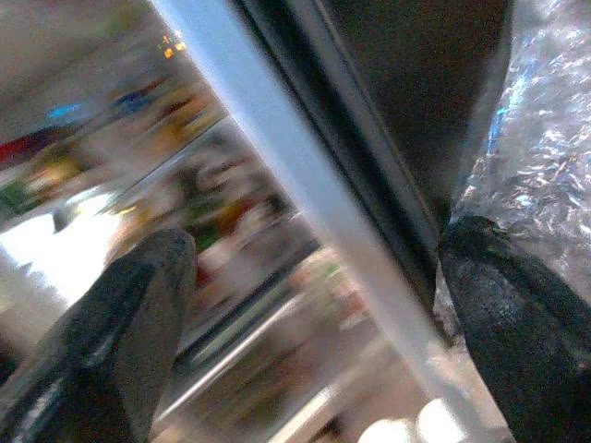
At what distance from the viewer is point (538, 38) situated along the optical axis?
0.310ft

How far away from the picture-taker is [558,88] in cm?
9.4

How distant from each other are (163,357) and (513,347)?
0.070 meters

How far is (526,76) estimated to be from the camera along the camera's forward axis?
9.9 cm

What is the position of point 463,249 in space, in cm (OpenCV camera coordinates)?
(3.6, 0.7, 7.9)

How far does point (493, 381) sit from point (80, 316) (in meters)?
0.073

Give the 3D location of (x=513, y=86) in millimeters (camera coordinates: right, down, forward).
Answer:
(59, -35, 98)

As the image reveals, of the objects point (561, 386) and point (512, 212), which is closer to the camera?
point (561, 386)

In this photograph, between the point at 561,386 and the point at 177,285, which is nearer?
the point at 561,386

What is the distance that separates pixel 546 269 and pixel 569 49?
6.8 centimetres

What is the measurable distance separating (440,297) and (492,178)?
4.1 cm

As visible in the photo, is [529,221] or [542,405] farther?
[529,221]

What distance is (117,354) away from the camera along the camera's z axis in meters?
0.060

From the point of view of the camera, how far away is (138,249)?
0.081 metres

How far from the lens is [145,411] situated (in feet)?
0.227

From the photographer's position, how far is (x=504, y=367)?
74 millimetres

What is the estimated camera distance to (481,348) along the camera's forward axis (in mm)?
74

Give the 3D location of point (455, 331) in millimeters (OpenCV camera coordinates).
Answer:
(51, 36, 117)

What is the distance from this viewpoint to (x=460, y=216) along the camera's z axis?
10.0cm

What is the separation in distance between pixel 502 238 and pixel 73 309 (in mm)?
79
